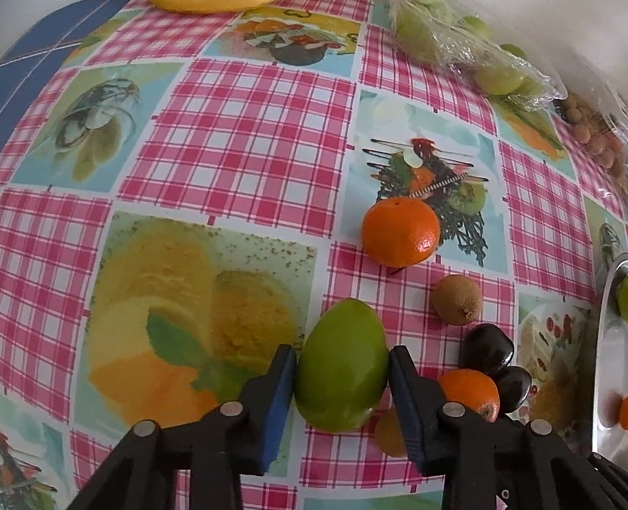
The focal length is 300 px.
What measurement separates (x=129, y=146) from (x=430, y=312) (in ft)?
0.660

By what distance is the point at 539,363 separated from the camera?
148 mm

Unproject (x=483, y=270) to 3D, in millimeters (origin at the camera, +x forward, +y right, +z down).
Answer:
(160, 102, 8)

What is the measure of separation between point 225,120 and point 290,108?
4.1cm

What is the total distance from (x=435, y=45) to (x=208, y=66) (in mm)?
176

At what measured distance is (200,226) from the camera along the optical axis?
0.466 feet

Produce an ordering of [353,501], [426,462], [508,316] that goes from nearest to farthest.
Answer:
[426,462], [353,501], [508,316]

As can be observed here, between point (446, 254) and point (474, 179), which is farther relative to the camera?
point (474, 179)

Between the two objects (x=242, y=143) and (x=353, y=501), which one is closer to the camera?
(x=353, y=501)

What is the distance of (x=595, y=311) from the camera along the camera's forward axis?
17.0 cm

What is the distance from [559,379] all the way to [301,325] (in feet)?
0.624

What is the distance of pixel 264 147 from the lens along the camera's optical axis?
16.2 centimetres

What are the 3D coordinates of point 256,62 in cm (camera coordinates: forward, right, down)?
(18.3, -4.5, -14.0)

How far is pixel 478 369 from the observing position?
127mm

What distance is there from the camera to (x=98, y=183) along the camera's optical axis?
140 millimetres

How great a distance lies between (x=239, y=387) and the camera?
4.81 inches

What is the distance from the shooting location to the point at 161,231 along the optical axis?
13.8cm
